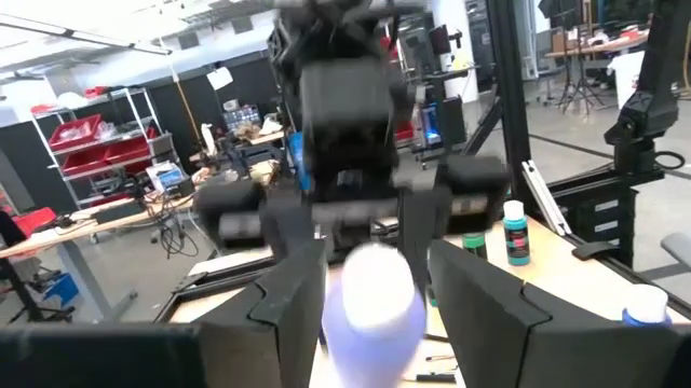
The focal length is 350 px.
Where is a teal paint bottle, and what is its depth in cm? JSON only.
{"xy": [514, 215], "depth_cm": 52.2}
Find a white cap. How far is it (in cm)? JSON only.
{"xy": [375, 278], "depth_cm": 13.7}
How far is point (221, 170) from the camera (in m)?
2.196
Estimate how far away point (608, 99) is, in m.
4.445
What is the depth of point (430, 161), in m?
3.949
